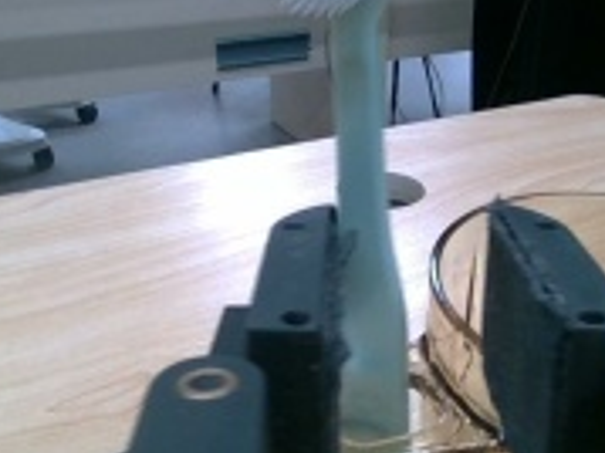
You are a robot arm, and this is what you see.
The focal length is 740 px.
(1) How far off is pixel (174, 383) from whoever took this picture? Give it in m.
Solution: 0.07
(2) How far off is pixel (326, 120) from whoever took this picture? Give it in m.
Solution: 1.92
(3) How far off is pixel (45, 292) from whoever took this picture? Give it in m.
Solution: 0.32
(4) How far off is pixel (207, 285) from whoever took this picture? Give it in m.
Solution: 0.33
